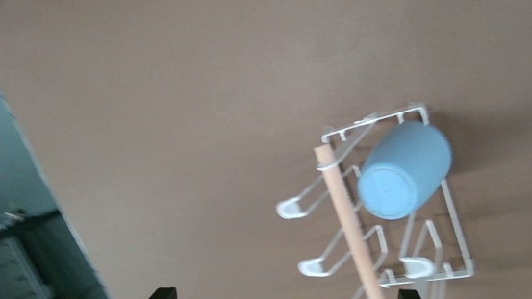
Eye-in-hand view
Input: If you were aiming the camera, would you swing it left or right to put the cup dead centre?
1: right
2: left
Output: 1
Input: Which side edge, left or right, would the rack at <461, 241> leave the frame through if it took the shortest horizontal path out?
1: left
2: right
Output: 2
